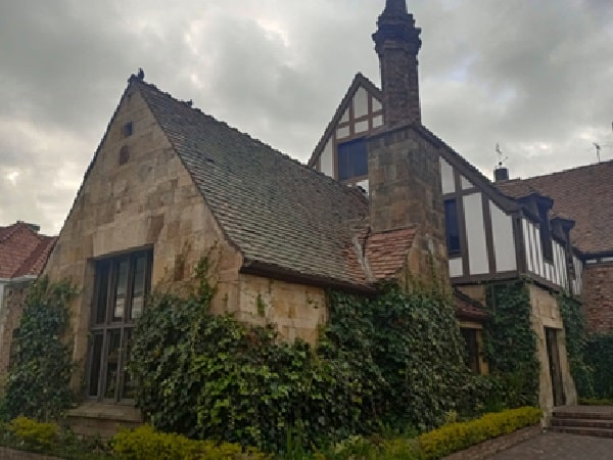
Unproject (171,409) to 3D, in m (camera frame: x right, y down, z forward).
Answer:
(-1.81, 2.40, 6.67)

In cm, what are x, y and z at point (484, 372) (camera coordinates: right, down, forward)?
(442, 353, 1237)

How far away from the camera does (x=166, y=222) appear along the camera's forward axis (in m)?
8.16

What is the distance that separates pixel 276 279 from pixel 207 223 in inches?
52.5

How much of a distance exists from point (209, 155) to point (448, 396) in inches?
249

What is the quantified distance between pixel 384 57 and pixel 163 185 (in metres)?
6.72

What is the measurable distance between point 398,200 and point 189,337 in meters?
5.84

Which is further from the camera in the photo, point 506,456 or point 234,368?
point 506,456

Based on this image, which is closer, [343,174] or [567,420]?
[567,420]

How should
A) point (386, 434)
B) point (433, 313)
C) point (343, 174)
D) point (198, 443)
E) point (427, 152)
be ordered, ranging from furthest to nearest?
point (343, 174)
point (427, 152)
point (433, 313)
point (386, 434)
point (198, 443)

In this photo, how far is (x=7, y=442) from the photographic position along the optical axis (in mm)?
7973

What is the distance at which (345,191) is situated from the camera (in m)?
13.8

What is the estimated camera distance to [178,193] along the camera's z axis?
8.11 m

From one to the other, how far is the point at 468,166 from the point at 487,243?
7.09 feet

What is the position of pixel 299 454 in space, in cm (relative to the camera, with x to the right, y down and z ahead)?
(-8, 264, 587)

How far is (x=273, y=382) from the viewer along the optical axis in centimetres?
659

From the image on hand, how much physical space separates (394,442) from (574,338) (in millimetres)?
10958

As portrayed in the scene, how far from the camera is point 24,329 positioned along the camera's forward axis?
9688 millimetres

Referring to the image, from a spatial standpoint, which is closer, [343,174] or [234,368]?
[234,368]

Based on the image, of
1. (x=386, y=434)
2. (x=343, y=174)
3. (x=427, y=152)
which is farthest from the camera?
(x=343, y=174)

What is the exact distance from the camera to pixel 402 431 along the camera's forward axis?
809 centimetres

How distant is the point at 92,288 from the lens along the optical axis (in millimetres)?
9219

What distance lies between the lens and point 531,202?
547 inches
